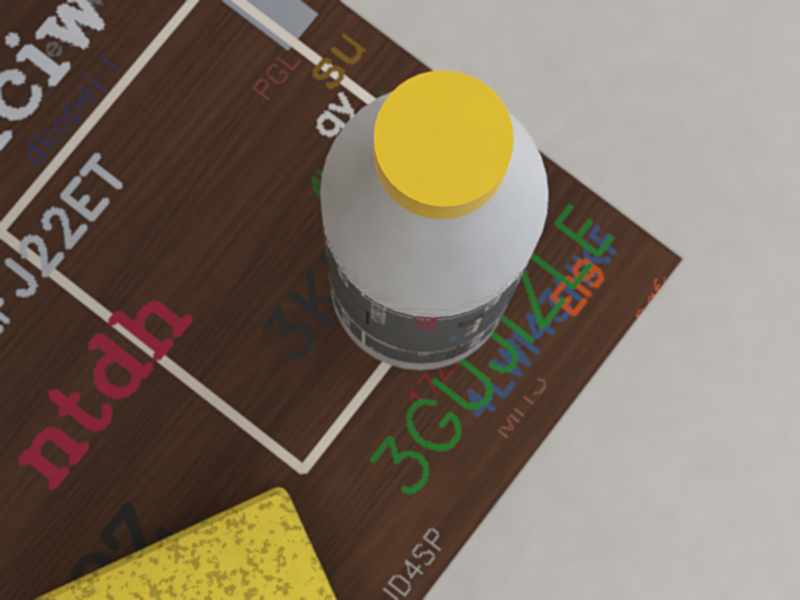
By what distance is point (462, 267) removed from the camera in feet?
1.326

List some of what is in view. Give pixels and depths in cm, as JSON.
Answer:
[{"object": "bottle", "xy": [430, 219], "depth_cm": 38.7}]

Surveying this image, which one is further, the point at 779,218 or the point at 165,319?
the point at 779,218

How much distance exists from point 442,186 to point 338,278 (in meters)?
0.091

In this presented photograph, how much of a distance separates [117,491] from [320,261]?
9.4cm

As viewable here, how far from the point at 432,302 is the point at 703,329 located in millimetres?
1034

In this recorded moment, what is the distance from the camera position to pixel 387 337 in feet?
1.578

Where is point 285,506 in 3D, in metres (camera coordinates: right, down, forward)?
(-0.033, 0.059, 0.498)

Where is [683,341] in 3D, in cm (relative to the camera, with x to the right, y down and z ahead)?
(23.2, 3.4, 141.9)

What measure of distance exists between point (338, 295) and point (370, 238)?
3.27 inches

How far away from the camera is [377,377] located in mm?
533

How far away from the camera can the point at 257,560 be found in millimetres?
495

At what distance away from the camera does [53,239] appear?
53.8 centimetres

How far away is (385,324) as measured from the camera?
0.460 m

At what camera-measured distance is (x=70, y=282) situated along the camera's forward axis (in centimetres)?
53.6

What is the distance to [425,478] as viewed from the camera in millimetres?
528

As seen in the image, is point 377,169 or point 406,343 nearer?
point 377,169

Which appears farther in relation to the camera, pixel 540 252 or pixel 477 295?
pixel 540 252
